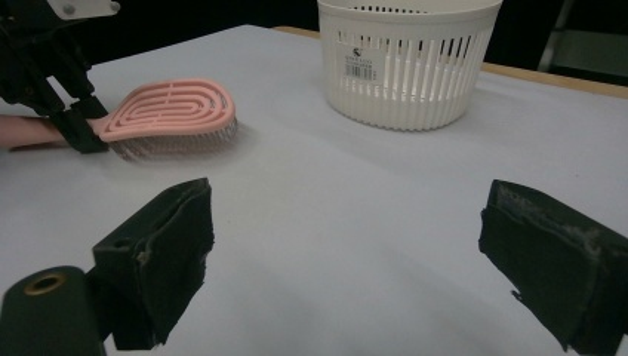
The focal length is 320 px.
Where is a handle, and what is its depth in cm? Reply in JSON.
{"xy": [24, 131], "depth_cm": 28.0}
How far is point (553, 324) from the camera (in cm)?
7.0
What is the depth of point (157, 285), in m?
0.065
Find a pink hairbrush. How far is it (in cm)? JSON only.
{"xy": [174, 119], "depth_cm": 27.2}
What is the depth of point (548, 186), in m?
0.229
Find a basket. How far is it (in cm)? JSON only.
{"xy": [405, 46], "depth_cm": 24.6}
